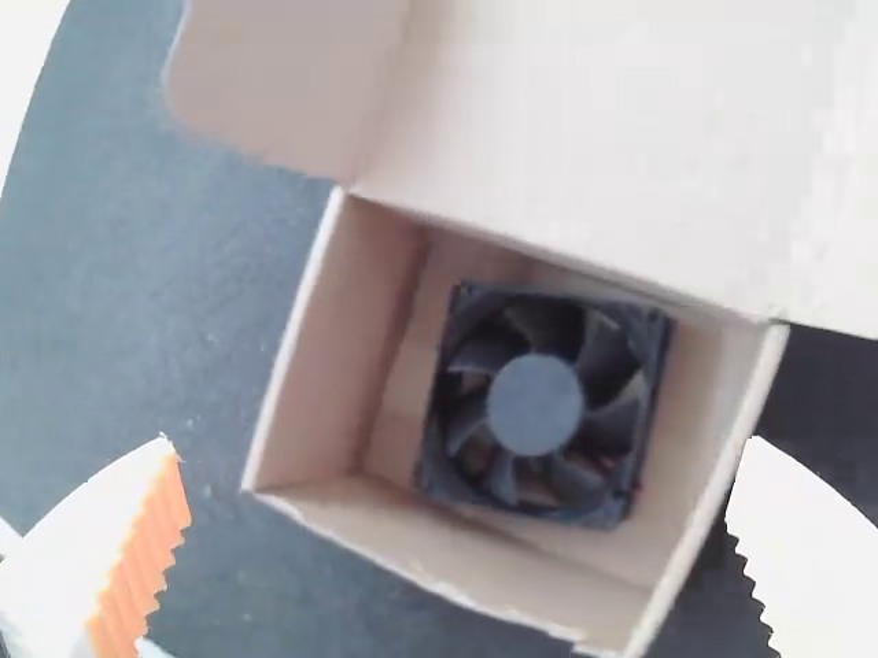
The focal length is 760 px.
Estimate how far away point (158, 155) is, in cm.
43.6
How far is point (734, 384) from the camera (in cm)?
30.4
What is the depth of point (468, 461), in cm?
33.1
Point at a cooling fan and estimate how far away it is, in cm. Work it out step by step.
Position in the image: (542, 411)
Endpoints: (521, 513), (563, 297)
Size in the image = √((563 − 521)² + (513 − 297)²) = 220 px
True size ≈ 9.4 cm
Depth = focal length × true size / size in the image = 760 × 9.4 / 220 = 32.5 cm
